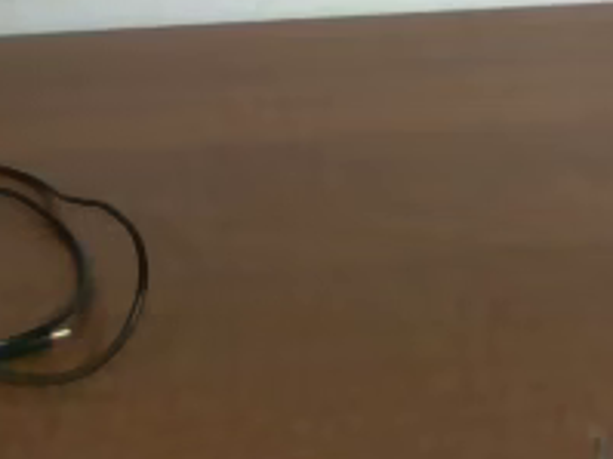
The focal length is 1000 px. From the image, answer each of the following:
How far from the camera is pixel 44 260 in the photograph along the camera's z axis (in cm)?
40.8

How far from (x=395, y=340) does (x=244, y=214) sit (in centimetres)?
9.9

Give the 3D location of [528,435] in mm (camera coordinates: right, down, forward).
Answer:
(71, 67, 347)

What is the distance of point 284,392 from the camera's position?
35.4 centimetres

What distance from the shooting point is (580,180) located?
483mm

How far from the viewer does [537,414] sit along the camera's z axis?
355 mm

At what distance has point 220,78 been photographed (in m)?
0.555

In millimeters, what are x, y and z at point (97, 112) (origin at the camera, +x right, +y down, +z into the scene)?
(-111, -62, 518)

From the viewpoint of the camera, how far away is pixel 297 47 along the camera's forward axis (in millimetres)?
594

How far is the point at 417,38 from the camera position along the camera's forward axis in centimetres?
60.8

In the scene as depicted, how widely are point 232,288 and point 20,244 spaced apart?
0.311 ft

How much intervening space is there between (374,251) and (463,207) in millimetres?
54

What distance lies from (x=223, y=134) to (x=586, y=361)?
0.694 ft

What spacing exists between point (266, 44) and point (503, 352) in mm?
284

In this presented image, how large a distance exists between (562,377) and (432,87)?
0.747ft

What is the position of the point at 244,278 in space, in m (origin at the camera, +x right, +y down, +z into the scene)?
(-0.026, 0.019, 0.406)

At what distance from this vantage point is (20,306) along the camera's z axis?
1.254 ft

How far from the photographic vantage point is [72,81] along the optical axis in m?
0.545
